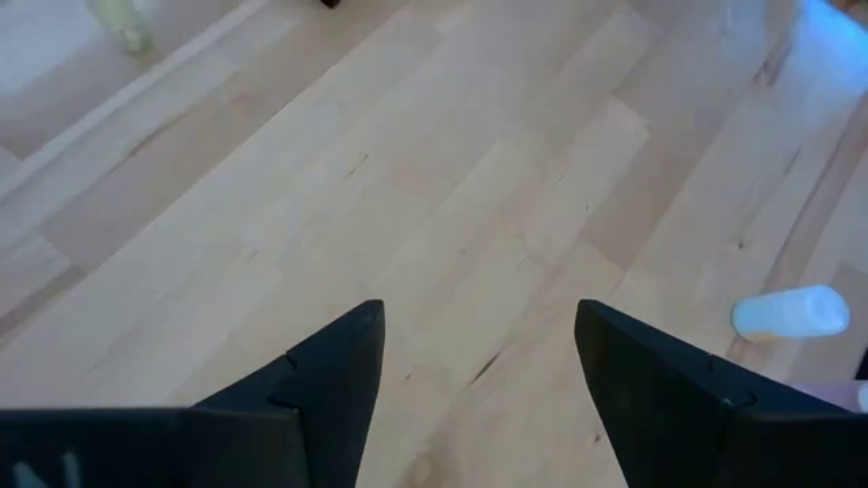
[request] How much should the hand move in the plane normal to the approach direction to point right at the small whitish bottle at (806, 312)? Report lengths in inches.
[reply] 8.9 inches right and 3.1 inches down
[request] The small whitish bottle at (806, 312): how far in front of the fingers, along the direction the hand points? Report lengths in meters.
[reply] about 0.152 meters
